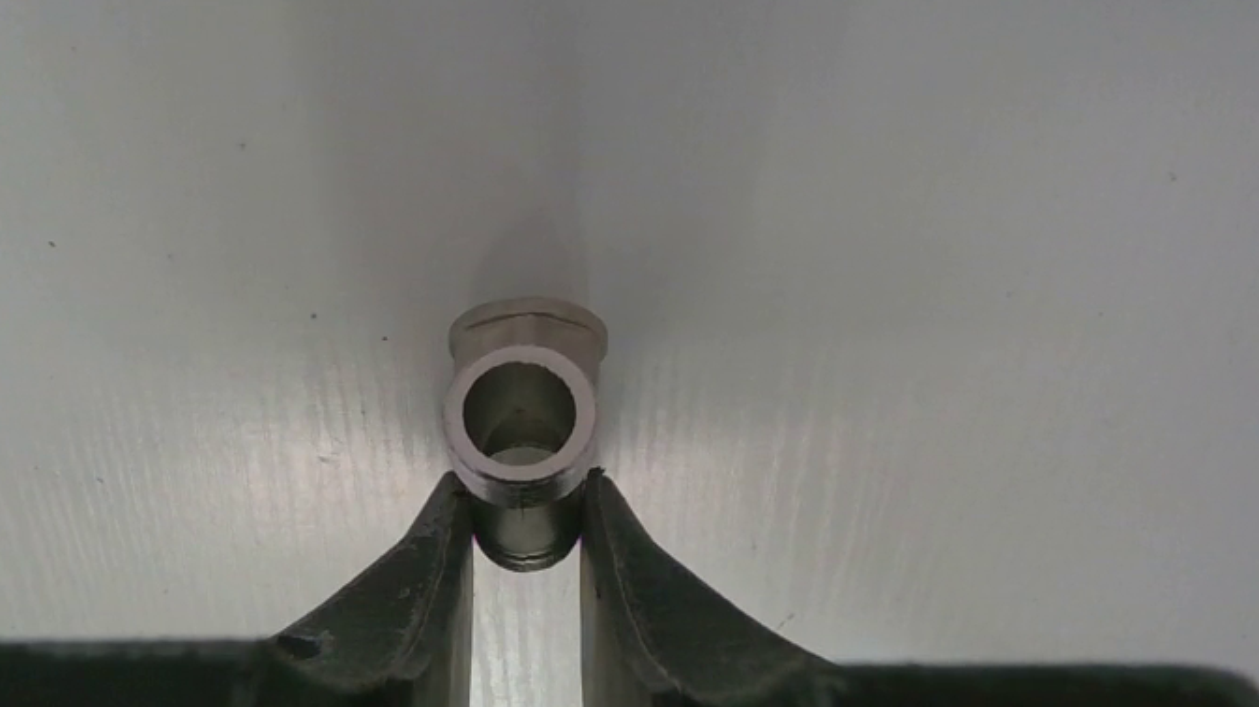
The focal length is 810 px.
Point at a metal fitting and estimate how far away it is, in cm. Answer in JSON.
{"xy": [524, 339], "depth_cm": 13.5}
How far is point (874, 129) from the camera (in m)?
0.127
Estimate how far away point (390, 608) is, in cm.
8.5
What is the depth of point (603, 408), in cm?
14.8
